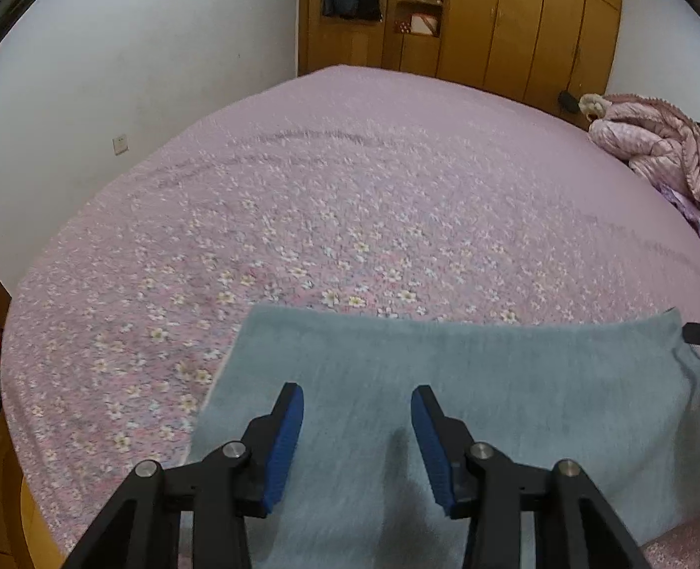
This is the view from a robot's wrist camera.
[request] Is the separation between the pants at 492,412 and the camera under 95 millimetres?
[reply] no
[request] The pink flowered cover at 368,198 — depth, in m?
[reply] 0.287 metres
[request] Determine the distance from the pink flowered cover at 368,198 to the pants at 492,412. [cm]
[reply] 21.7 centimetres
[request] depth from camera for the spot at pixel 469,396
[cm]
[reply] 15.3 centimetres
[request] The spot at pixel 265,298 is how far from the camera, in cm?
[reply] 19.4 centimetres
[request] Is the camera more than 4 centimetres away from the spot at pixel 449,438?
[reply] yes
